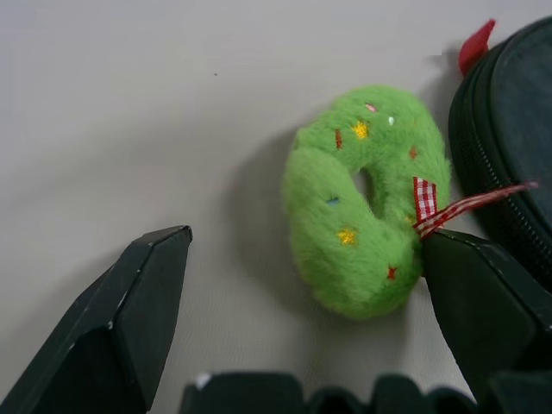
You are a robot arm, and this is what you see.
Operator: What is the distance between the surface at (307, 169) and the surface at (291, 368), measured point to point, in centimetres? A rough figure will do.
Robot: 6 cm
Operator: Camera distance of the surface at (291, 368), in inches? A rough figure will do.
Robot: 4 in
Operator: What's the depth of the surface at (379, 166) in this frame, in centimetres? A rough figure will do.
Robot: 11 cm
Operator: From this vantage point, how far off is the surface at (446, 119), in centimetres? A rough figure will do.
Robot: 15 cm
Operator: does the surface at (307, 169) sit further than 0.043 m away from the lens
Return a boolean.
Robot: True
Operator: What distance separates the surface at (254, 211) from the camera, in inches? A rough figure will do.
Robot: 5 in
